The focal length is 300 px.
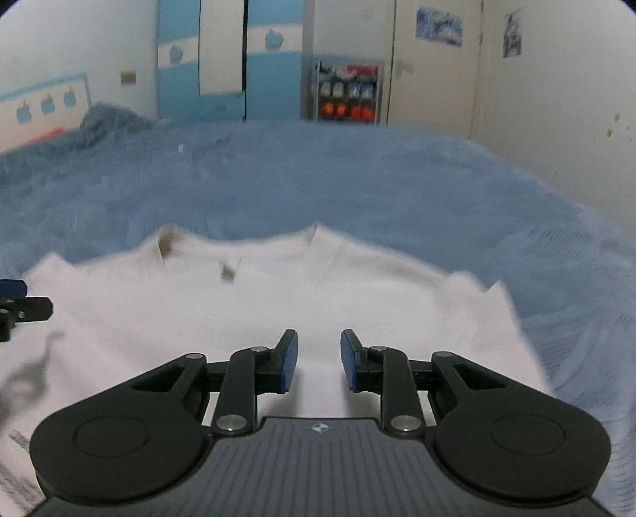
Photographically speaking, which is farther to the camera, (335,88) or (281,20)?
(335,88)

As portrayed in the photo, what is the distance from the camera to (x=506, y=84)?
200.2 centimetres

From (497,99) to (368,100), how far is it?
53.90 inches

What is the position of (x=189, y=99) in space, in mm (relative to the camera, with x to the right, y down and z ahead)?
(-1198, -1633, 2212)

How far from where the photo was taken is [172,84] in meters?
2.111

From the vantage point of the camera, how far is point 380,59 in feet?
8.365

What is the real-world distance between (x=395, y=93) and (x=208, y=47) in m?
2.009

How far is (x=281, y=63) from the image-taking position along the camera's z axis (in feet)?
6.804

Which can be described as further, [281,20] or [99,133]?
[281,20]

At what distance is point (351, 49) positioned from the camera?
2494 mm

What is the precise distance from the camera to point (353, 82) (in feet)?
8.536

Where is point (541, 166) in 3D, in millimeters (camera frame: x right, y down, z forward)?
(1687, -839, 1701)

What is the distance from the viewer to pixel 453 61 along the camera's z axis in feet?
8.082

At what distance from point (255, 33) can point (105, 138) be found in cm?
167.8

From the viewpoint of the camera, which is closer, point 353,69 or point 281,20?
point 281,20

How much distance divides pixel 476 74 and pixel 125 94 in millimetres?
3577

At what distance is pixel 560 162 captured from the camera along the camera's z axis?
4.783 ft

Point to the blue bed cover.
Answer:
(357,186)
